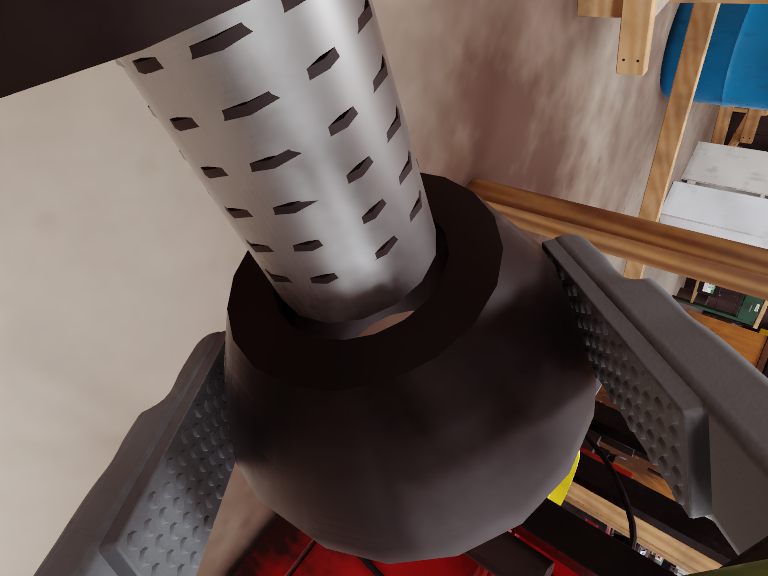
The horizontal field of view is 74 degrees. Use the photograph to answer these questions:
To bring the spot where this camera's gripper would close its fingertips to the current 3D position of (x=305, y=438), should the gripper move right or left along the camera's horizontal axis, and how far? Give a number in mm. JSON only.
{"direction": "left", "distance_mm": 17}

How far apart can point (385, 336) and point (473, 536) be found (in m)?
0.047

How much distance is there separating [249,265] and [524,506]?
0.264ft

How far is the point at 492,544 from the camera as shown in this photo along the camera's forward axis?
40.52 inches

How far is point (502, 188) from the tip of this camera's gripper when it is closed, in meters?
1.360

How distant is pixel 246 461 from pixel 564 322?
7.9 centimetres

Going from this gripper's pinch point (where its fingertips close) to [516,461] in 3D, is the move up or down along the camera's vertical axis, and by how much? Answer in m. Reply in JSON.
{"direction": "down", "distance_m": 0.027}

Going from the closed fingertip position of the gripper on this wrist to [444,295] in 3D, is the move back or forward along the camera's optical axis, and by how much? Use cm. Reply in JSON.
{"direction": "back", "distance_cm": 4.7}

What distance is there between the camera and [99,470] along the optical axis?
864 mm

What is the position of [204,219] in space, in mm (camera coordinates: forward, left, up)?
(858, 303, 115)

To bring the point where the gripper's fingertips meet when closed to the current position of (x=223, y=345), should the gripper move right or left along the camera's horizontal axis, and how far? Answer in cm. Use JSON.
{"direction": "left", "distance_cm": 4.5}

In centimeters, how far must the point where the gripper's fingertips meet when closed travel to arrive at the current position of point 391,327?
4.8

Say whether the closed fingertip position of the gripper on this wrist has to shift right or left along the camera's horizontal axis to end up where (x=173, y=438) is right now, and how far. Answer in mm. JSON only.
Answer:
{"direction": "left", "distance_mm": 45}

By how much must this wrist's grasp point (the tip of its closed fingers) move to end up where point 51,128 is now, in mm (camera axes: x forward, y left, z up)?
(500, 424, 210)

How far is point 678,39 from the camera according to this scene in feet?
8.100

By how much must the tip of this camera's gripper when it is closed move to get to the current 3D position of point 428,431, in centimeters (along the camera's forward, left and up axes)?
(-5.2, -0.6, -1.9)

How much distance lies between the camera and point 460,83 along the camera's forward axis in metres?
1.296

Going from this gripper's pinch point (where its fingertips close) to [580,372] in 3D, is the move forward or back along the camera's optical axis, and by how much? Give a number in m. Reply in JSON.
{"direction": "back", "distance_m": 0.035}

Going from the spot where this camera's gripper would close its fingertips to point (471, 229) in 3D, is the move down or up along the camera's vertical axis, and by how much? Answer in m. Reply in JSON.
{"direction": "up", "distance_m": 0.020}

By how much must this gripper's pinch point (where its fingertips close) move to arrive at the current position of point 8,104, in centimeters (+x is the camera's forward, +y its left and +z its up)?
(45.8, 44.7, 22.5)
